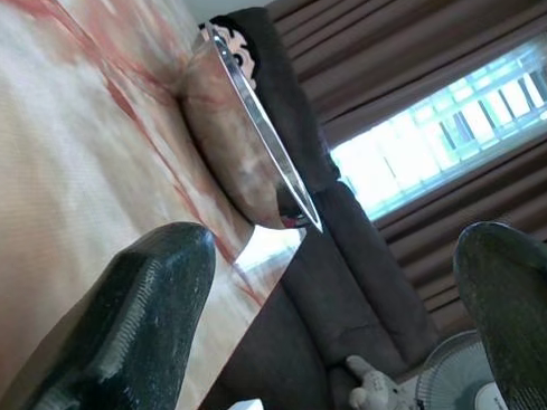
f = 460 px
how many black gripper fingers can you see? two
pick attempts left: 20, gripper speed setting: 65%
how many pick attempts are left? 20 attempts
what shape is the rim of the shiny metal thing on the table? round
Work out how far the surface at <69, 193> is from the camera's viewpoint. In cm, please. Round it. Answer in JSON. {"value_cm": 14}
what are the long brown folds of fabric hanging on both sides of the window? those are curtains.
